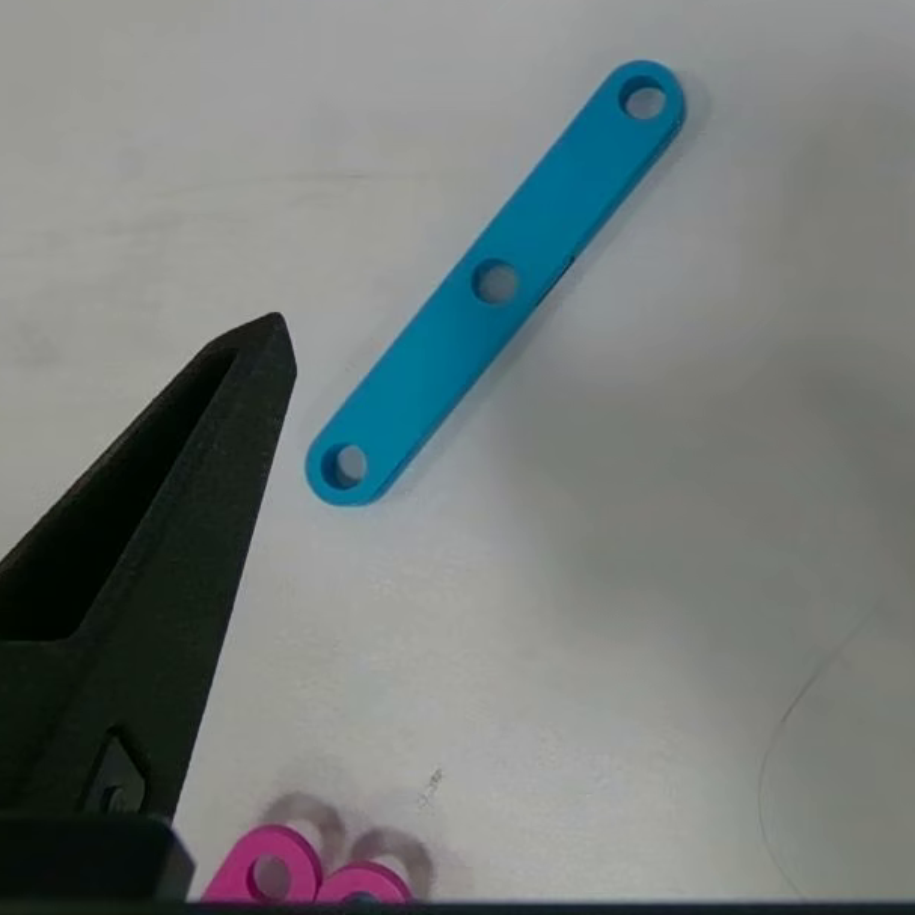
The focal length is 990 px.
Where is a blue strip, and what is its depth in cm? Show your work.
Position in the image: (596, 163)
Edges: (461, 257), (531, 314)
Apparent size = √((531 - 461)² + (314 - 257)²) = 90 px
Actual size ≈ 2.0 cm
Distance = focal length · actual size / apparent size = 990 · 2.0 / 90 = 22.0 cm
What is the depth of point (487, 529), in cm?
21.0
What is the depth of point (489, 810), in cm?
20.2
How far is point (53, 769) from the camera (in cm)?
7.0
